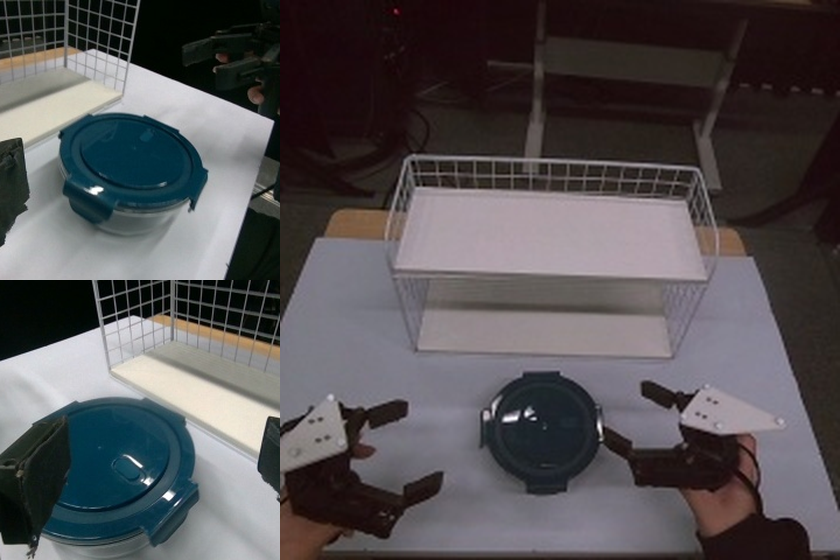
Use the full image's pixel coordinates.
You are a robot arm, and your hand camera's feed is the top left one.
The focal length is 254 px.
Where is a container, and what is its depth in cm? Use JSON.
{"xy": [133, 169], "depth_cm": 23.6}
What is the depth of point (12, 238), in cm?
23.4
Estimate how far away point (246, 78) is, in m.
0.246
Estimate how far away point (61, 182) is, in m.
0.301
